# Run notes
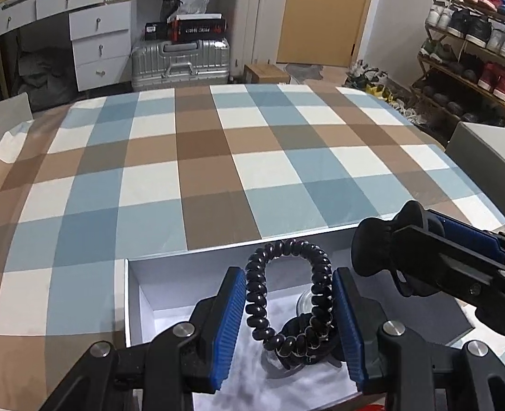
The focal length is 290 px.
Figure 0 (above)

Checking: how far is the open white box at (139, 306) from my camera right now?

about 147 mm

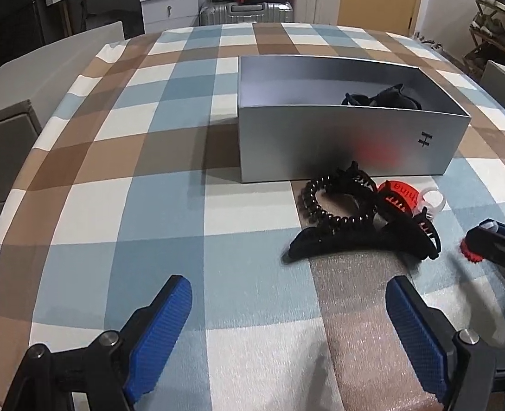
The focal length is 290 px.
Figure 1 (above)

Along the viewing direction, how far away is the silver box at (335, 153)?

about 195 mm

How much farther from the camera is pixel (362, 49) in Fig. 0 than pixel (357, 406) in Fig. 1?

1949 mm

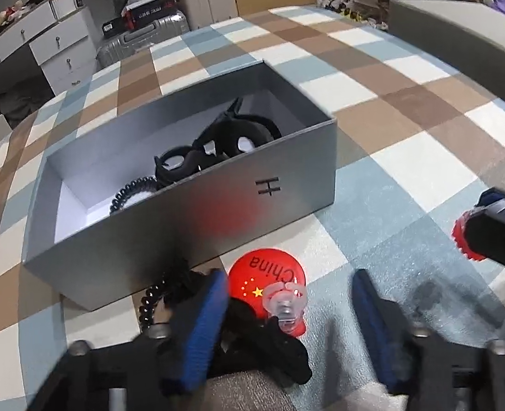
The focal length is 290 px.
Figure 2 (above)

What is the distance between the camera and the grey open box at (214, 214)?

about 144 mm

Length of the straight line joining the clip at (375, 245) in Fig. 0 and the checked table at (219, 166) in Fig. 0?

about 223 mm

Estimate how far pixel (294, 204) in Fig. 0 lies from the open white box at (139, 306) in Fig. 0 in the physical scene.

about 178 mm

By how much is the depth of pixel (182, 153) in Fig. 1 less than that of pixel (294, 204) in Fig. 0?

38 mm

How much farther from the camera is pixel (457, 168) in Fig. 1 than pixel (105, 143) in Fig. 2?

34 mm

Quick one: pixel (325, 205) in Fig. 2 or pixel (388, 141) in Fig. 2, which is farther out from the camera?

pixel (388, 141) in Fig. 2

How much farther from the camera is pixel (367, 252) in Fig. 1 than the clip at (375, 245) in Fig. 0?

49 mm

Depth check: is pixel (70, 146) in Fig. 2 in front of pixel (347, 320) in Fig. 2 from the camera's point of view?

no

